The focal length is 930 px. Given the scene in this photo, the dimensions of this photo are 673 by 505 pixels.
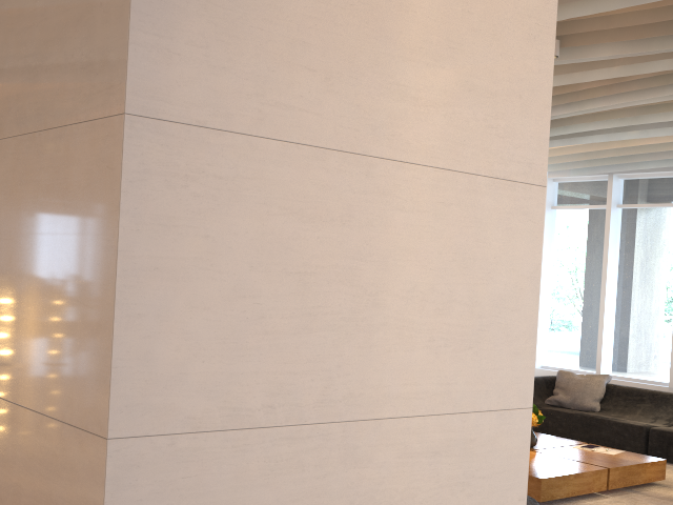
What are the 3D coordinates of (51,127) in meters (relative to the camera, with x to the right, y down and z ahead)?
(-0.62, -0.27, 2.13)

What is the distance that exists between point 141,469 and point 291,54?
0.93 m

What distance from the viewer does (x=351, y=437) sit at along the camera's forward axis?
86.1 inches

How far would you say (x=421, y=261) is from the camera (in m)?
2.31

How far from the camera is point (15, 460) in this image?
7.23 ft

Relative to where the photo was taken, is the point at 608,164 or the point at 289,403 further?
the point at 608,164

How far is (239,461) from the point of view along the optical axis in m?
2.00

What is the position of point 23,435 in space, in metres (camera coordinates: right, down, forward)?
(-0.71, 0.42, 2.17)

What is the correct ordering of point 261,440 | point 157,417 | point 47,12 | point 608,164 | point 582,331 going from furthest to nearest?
point 582,331 > point 608,164 > point 47,12 > point 261,440 > point 157,417

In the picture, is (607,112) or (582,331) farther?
(582,331)

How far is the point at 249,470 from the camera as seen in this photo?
79.5 inches

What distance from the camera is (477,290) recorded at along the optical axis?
2.44 meters

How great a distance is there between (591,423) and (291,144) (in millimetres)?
7768

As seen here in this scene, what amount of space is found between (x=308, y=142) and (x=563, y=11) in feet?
16.5

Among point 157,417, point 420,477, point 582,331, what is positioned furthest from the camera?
point 582,331

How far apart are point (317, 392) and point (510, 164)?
2.78ft

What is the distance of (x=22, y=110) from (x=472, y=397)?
1.31m

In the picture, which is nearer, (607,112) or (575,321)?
(607,112)

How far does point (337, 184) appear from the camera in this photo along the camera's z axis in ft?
7.06

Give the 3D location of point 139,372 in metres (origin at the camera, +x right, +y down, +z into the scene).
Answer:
(-0.38, 0.24, 1.86)

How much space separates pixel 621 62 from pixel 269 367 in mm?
6865

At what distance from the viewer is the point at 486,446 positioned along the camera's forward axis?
97.2 inches

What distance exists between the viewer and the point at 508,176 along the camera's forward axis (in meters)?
2.50
